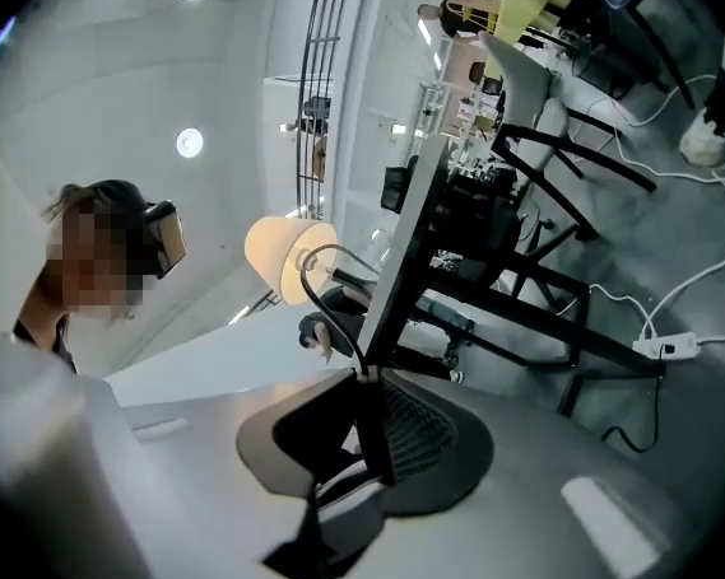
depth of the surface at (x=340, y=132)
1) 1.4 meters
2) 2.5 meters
2
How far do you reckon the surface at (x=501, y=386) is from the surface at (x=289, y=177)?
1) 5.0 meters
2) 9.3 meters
1
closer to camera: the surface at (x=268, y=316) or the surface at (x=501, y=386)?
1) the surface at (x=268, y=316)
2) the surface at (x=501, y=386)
2
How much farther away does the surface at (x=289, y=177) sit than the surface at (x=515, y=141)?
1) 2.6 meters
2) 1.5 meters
1
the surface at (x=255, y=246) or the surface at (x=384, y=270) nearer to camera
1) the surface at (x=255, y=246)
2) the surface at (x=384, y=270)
2
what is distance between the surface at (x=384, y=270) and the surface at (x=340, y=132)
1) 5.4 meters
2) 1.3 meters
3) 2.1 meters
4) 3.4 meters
4
